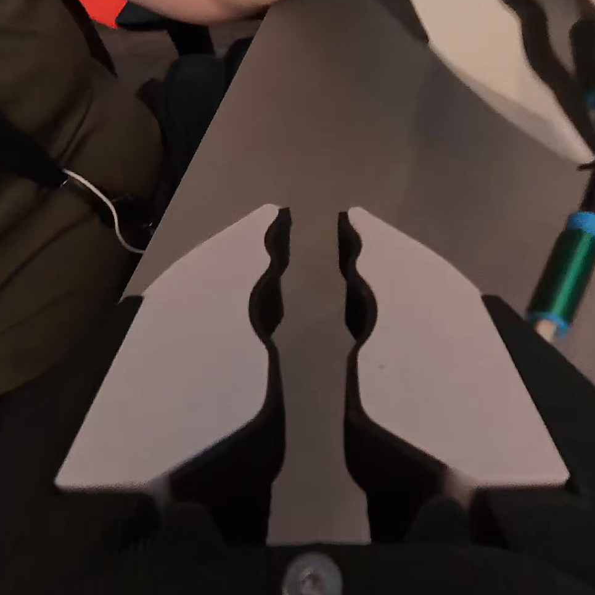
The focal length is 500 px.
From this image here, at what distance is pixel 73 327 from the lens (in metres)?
0.408

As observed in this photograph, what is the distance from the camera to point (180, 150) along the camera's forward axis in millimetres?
466

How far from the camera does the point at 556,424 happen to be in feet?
0.237

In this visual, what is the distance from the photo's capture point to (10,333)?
371mm

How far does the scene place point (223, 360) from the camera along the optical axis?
0.275 ft

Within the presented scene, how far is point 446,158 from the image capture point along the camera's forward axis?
0.804 ft

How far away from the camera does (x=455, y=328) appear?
3.46 inches
